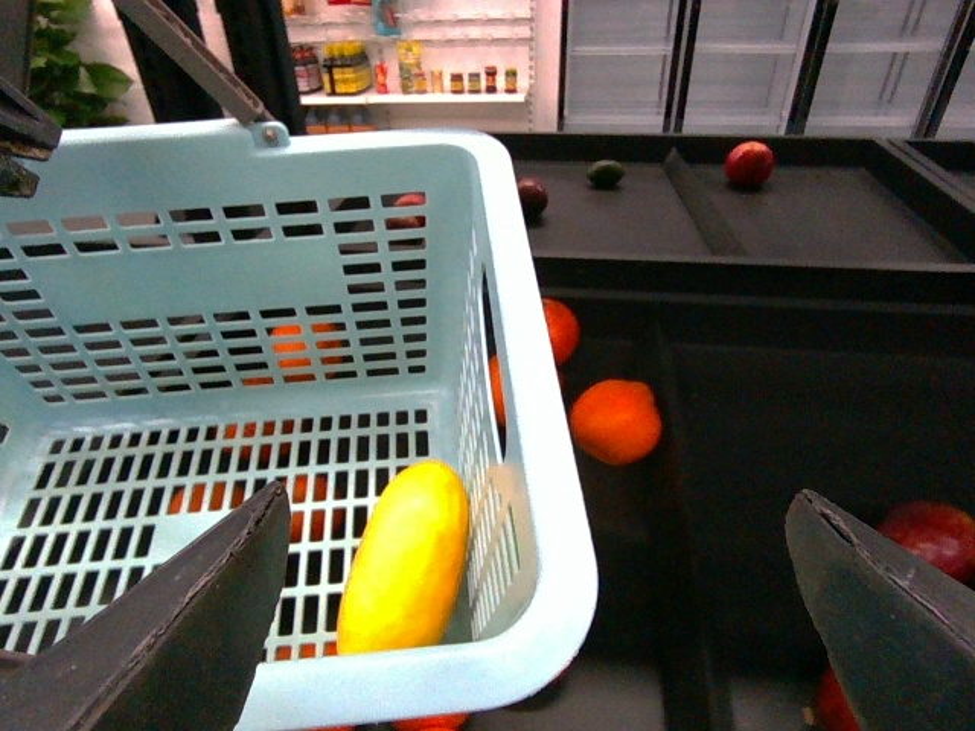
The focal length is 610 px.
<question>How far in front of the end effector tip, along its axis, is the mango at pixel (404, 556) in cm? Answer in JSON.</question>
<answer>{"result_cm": 12.6}</answer>
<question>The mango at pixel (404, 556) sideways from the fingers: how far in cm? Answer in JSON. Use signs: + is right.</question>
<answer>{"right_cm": -4.7}</answer>
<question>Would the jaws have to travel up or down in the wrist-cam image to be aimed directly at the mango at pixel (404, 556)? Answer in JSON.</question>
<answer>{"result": "down"}</answer>
